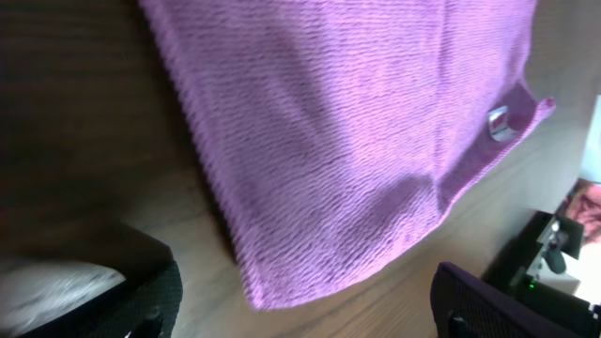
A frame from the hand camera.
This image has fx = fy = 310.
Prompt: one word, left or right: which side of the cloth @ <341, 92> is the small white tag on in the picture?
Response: right

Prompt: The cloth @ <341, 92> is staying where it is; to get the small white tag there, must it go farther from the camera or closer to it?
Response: closer

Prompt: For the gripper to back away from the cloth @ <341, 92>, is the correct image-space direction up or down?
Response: down

